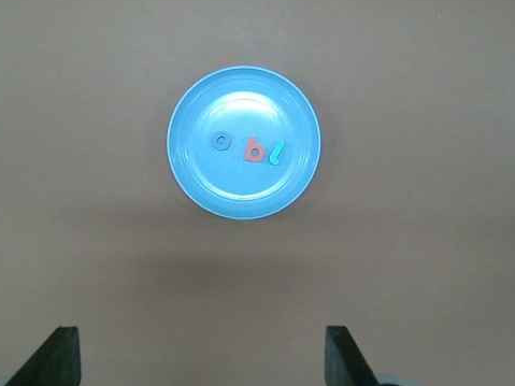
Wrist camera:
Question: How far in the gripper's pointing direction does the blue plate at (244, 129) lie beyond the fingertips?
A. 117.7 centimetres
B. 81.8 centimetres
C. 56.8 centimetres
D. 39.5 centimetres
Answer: D.

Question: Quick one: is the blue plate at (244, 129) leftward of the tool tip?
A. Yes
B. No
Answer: B.

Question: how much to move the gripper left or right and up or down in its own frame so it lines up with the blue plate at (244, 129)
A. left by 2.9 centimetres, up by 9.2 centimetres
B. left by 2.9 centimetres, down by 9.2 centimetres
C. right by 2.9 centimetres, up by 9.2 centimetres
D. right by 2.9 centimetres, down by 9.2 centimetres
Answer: C.

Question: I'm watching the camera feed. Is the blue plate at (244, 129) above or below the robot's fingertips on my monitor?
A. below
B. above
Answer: B.

